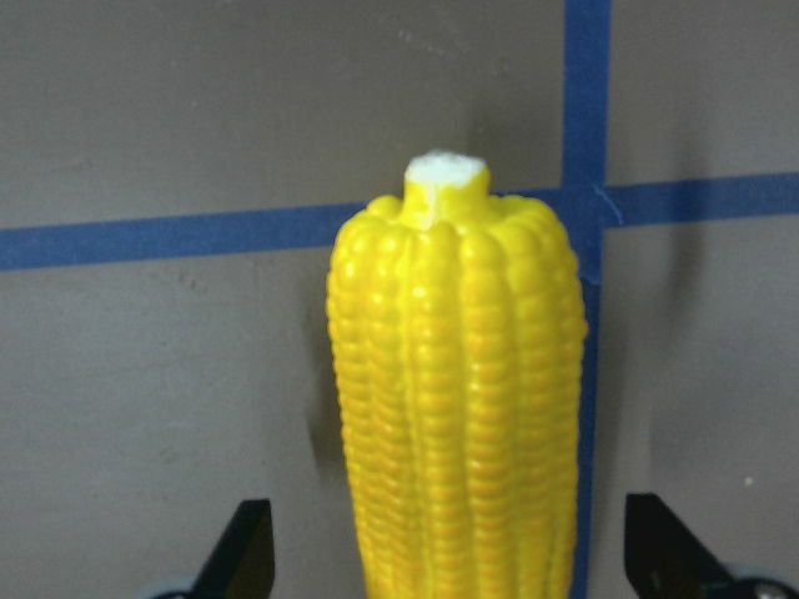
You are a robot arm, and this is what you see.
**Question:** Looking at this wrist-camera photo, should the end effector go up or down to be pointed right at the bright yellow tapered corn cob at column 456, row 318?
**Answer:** It has to go up to point at the bright yellow tapered corn cob.

